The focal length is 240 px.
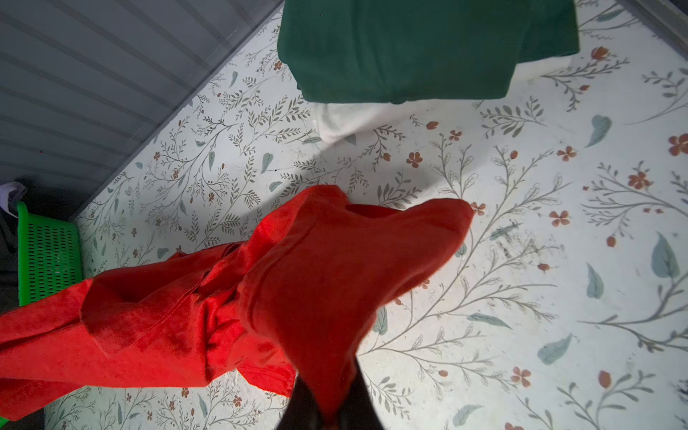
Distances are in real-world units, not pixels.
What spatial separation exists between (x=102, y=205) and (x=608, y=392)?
2.664ft

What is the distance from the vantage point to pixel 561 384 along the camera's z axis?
197mm

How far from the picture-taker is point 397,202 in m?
0.271

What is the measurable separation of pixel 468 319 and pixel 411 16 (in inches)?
10.48

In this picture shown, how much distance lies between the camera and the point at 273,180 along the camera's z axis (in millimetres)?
348

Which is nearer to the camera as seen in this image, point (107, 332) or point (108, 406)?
point (107, 332)

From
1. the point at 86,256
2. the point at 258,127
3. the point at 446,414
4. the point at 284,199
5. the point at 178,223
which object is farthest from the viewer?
the point at 86,256

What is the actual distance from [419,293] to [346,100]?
20.6 cm

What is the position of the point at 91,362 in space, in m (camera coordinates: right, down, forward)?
(-0.218, 0.129, 0.217)

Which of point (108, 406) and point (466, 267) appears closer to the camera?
point (466, 267)

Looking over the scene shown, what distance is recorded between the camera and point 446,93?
212 millimetres

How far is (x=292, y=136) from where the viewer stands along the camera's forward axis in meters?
0.344

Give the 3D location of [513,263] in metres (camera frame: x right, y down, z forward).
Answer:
(0.166, 0.046, 0.221)

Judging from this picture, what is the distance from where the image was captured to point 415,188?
26.5 cm

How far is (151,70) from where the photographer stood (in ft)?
1.380

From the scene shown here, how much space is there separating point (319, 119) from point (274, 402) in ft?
1.099

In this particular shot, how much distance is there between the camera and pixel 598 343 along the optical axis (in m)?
0.191
